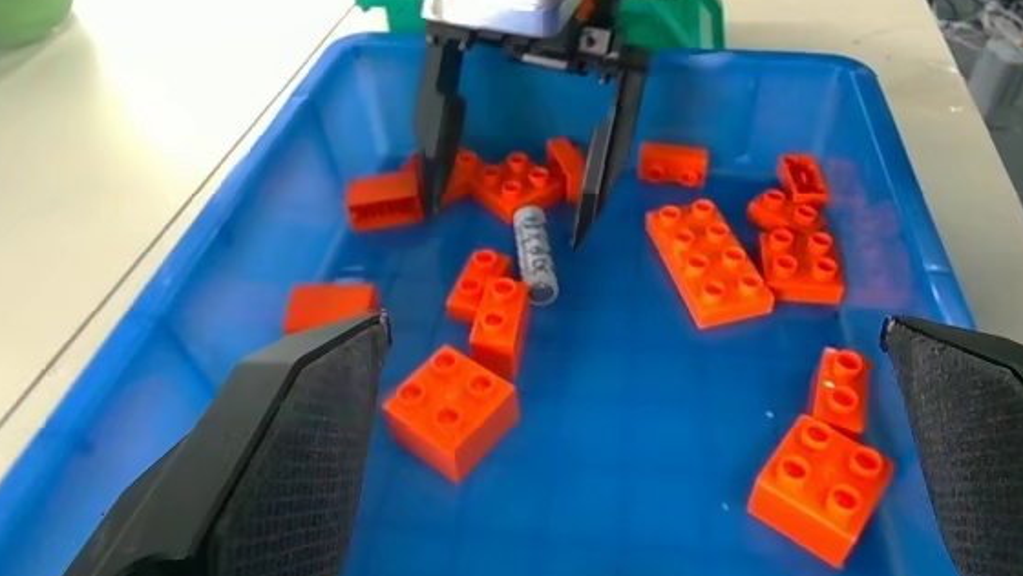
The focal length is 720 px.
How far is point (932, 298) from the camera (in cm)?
20.1
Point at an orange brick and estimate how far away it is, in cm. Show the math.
Location: (817, 492)
Edge pixels: (790, 537), (851, 439)
Span in the image = sqrt((851 - 790)^2 + (537 - 439)^2) = 115 px
Physical span: about 3.4 cm
Depth = focal length * physical span / span in the image = 720 * 3.4 / 115 = 21.3 cm
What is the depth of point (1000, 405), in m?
0.07
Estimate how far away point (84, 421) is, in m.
0.17
